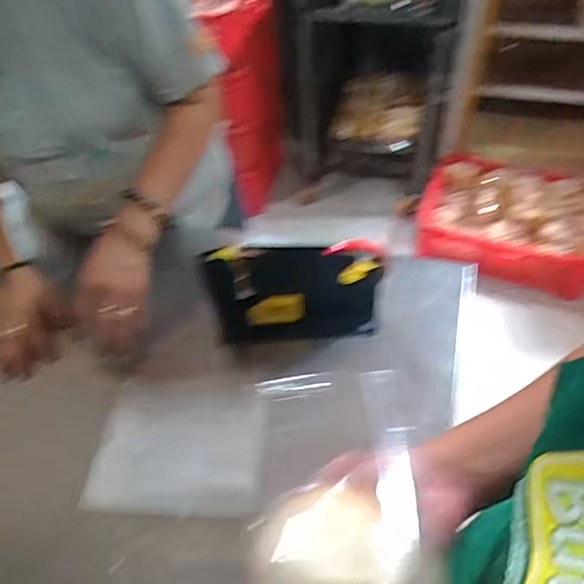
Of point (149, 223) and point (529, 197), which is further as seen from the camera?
point (529, 197)

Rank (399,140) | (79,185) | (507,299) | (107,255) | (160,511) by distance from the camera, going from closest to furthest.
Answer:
(160,511) → (107,255) → (79,185) → (507,299) → (399,140)

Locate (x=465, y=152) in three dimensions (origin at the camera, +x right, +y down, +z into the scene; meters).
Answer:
(0.553, -0.442, 1.628)

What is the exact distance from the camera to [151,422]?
590 millimetres

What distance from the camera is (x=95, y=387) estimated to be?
0.68 meters

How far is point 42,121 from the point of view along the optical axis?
592mm

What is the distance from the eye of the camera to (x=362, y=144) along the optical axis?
1.73 m

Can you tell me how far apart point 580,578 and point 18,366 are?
0.65m

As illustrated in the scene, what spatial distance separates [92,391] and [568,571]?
1.967ft

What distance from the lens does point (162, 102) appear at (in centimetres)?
64.2

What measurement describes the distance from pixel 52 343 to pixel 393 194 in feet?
4.59

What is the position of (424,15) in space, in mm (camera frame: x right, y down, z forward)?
(318, -664, 1230)

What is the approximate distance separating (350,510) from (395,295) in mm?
426

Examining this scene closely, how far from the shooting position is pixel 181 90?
0.63 meters

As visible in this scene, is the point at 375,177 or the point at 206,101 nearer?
the point at 206,101

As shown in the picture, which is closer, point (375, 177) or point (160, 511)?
point (160, 511)

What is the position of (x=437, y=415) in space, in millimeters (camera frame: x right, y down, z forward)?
(180, 153, 633)

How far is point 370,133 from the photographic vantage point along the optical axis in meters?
1.73

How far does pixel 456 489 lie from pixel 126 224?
1.531 feet

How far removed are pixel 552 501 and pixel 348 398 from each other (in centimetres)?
38.1

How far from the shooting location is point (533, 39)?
140.5 cm

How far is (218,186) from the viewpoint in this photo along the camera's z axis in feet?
2.77

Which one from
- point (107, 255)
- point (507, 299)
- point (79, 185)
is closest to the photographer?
point (107, 255)
